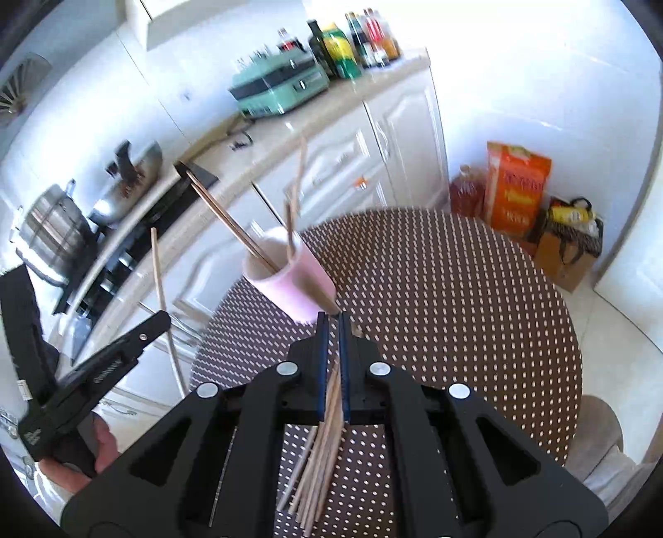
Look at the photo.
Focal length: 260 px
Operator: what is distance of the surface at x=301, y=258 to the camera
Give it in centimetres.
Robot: 28.8 cm
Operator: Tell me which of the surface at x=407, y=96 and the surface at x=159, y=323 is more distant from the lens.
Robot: the surface at x=407, y=96
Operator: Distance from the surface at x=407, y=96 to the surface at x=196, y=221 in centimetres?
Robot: 79.5 cm
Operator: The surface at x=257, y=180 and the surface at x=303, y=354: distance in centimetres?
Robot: 55.4 cm
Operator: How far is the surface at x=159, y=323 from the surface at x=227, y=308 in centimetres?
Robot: 25.8 cm
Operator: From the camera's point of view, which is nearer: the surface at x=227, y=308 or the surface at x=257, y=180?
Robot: the surface at x=227, y=308
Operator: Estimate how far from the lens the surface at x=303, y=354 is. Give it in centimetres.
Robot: 9.1 cm
